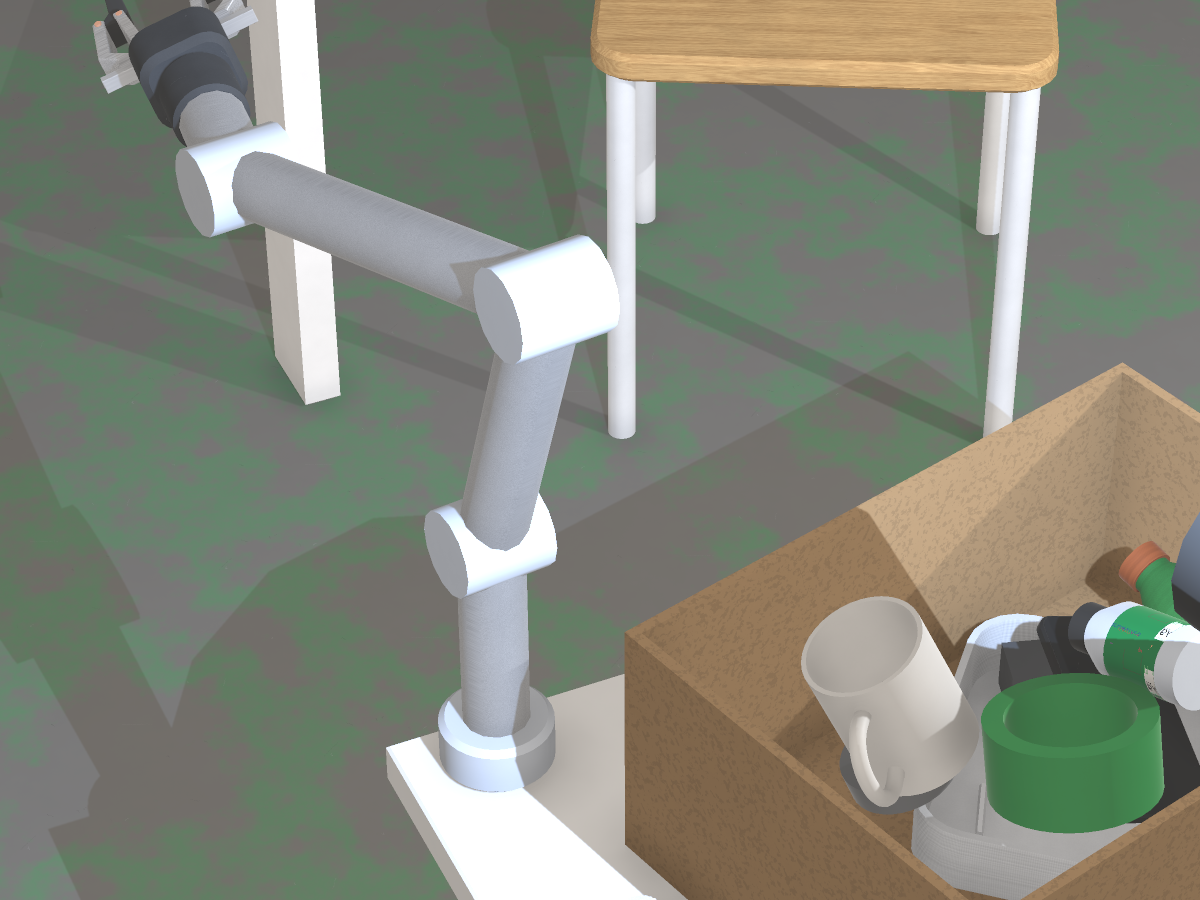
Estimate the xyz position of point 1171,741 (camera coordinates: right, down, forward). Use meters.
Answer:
(0.337, 0.172, 2.080)

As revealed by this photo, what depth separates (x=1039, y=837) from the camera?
2104 millimetres

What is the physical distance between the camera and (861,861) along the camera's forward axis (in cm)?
189.6

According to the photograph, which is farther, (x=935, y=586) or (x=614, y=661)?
(x=614, y=661)

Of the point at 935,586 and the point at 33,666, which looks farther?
the point at 33,666

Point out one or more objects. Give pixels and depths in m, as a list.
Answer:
- mug (890, 698): 1.995 m

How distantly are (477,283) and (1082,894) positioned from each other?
0.455 meters

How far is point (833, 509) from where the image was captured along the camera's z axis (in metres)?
3.490

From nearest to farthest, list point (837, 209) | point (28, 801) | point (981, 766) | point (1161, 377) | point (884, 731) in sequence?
1. point (884, 731)
2. point (981, 766)
3. point (28, 801)
4. point (1161, 377)
5. point (837, 209)

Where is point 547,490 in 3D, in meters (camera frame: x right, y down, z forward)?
(-0.052, 0.040, 3.515)

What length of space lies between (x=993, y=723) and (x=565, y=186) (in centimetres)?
200.3

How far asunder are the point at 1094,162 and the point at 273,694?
122.7 centimetres

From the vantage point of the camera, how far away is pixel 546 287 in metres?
1.845

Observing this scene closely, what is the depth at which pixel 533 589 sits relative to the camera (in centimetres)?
339.8

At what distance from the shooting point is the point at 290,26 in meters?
3.341

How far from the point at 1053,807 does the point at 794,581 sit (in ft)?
0.702

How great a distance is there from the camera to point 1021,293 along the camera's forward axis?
3441 mm

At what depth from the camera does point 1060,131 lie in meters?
4.012
